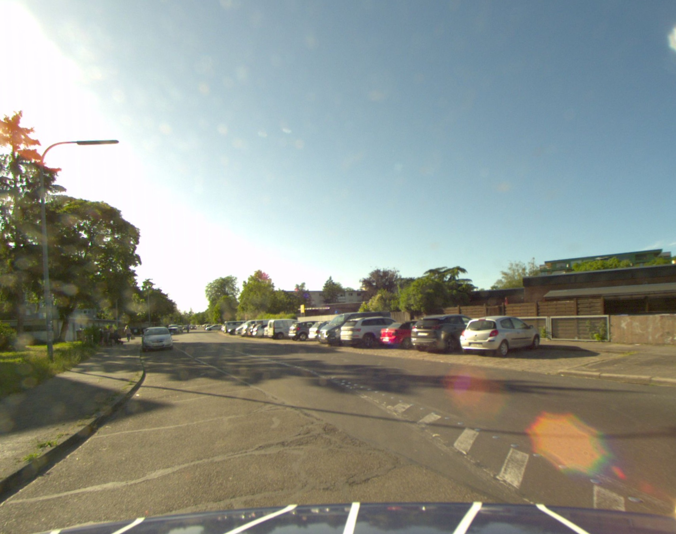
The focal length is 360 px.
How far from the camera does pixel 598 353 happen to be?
12287 millimetres

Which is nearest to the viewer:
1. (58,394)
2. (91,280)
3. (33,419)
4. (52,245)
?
(33,419)

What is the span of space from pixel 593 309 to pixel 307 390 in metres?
13.7

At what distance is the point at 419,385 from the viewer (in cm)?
803

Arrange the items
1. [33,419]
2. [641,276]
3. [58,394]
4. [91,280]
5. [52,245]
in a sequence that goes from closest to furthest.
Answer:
[33,419] < [58,394] < [641,276] < [52,245] < [91,280]

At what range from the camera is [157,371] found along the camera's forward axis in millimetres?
13122

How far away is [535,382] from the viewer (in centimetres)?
817

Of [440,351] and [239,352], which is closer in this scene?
[440,351]

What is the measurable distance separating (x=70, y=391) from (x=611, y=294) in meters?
20.8

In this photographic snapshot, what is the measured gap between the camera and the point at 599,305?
1484 cm

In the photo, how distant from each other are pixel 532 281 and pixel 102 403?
2097 centimetres

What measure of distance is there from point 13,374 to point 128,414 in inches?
187

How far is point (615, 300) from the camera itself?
626 inches

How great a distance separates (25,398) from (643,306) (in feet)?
72.5

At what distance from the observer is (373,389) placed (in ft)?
25.9

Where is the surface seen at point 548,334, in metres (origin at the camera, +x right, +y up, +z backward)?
(10.16, -3.23, -16.48)

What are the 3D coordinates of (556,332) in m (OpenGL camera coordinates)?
(10.40, -3.12, -16.20)

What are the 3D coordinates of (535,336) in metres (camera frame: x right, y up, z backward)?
(8.26, -2.89, -14.27)

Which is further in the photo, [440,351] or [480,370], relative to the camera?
[440,351]

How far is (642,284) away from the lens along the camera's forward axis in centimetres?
1741

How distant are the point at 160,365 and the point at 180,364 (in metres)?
0.91

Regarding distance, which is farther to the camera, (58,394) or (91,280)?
(91,280)

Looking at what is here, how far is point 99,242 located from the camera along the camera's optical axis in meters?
31.7
